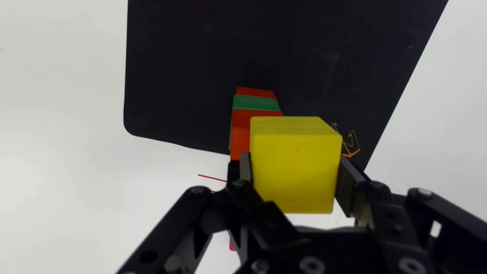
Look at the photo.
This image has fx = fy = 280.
**Question:** will need to grip the yellow block at <295, 142>, how wide is it
[mm]
**Answer:** 48

